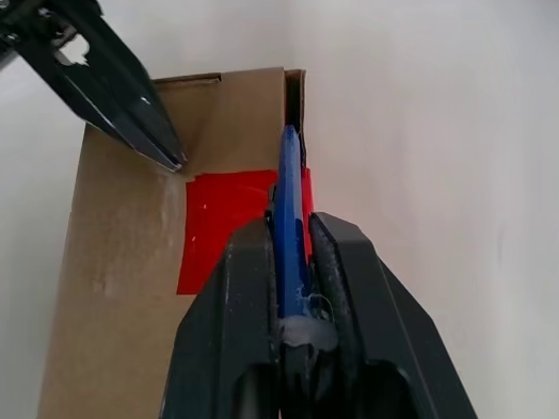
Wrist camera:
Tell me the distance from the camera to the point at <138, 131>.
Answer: It's about 15.3 cm away.
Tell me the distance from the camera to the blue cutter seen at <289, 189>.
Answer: It's about 9.3 cm away.
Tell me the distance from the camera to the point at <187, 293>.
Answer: It's about 14.1 cm away.
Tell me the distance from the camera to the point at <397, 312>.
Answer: It's about 6.5 cm away.
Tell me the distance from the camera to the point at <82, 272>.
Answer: It's about 14.9 cm away.
